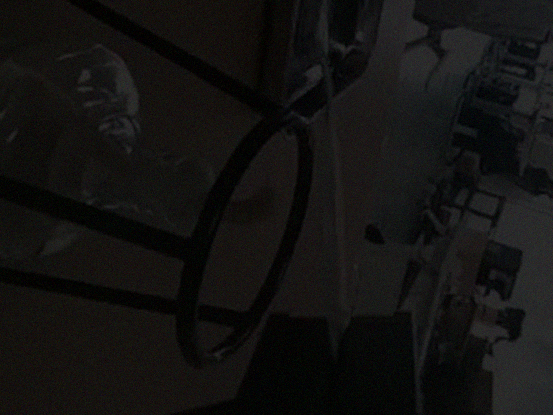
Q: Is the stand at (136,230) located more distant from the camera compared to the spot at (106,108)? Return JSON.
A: {"estimate": false}
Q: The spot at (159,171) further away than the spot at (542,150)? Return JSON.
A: {"estimate": false}
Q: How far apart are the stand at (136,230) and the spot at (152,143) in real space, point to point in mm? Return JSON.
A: {"estimate_mm": 217}
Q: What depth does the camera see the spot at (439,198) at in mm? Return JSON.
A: {"estimate_mm": 6418}
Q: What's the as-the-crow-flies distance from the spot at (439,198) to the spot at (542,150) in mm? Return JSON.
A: {"estimate_mm": 1439}
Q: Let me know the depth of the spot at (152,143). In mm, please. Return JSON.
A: {"estimate_mm": 398}
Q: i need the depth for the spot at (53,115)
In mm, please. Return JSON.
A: {"estimate_mm": 245}
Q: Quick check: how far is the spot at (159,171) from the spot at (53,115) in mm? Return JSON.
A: {"estimate_mm": 41}
